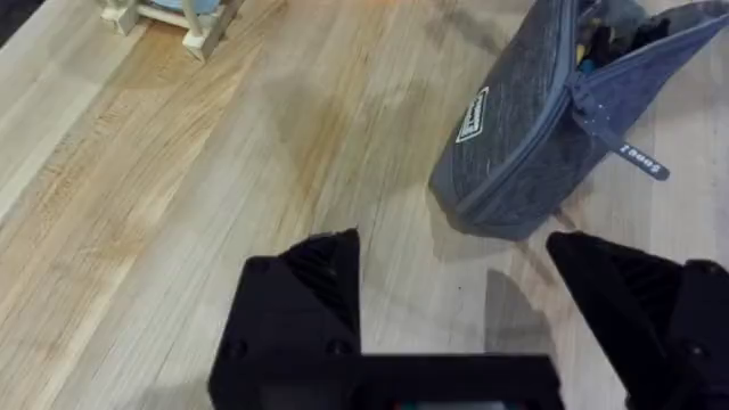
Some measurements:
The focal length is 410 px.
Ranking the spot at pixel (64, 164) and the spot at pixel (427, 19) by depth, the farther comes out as the spot at pixel (427, 19).
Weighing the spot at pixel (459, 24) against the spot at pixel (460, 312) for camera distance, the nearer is the spot at pixel (460, 312).
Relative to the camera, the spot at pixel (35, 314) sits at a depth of 24.1 cm.
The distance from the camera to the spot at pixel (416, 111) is 32.0 cm.
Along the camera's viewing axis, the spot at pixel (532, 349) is 25.6 cm out.
